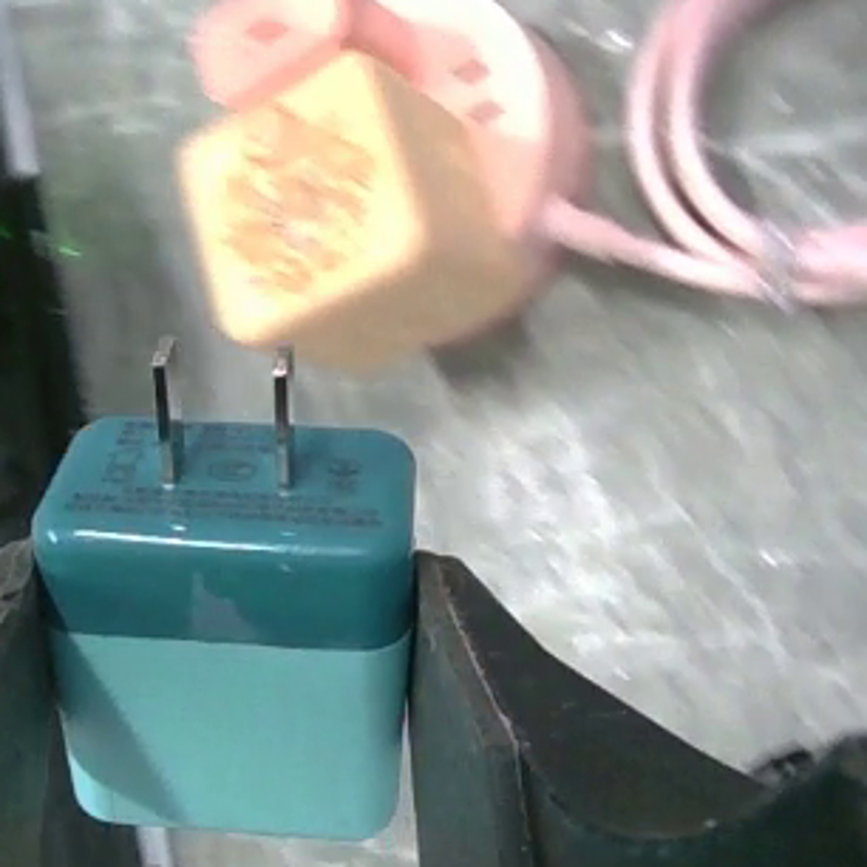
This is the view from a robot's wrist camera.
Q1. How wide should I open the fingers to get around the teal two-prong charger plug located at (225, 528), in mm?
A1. Maybe 38 millimetres.

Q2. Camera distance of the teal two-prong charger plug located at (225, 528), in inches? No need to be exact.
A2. Its depth is about 5 inches.

